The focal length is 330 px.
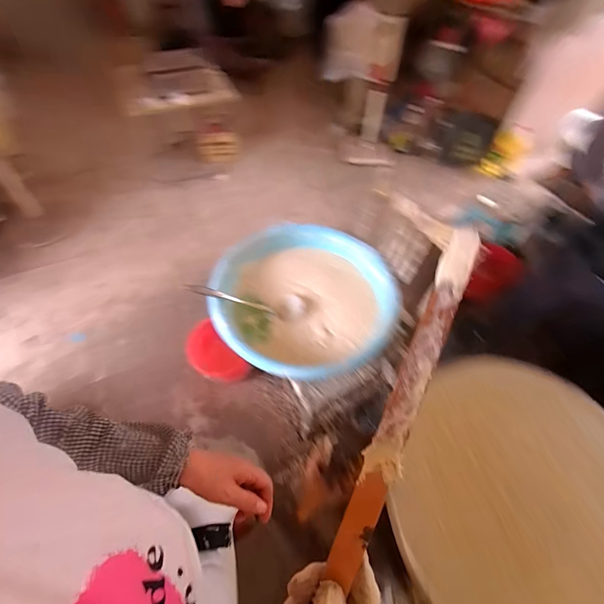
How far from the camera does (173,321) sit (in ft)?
5.333

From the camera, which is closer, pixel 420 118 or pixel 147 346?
pixel 147 346

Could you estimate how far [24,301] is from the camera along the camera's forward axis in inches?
69.84

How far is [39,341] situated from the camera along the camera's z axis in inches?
63.41

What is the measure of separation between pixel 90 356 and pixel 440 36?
113.39 inches

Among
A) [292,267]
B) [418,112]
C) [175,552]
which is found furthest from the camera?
[418,112]

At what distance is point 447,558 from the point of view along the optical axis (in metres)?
0.423

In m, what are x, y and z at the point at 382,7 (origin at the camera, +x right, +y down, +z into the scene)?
(0.521, -1.910, 2.144)

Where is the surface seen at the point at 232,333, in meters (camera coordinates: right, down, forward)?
(-0.178, 0.081, 0.843)

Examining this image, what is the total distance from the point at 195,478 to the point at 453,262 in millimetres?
360

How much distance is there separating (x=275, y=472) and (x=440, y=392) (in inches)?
37.45

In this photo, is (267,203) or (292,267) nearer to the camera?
(292,267)

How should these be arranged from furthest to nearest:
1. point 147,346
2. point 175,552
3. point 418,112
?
1. point 418,112
2. point 147,346
3. point 175,552

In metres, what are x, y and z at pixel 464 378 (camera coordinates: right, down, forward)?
(0.262, 0.123, 0.532)

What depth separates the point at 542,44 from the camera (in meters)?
1.970

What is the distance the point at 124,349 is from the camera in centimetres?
157.5

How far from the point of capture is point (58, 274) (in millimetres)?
1859

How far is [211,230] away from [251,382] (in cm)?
109.5

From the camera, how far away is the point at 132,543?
0.257 meters

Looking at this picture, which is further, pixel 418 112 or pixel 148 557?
pixel 418 112

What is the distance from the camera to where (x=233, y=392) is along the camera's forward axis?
1.432 meters

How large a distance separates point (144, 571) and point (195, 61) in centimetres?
227.6

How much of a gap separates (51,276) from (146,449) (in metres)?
1.947
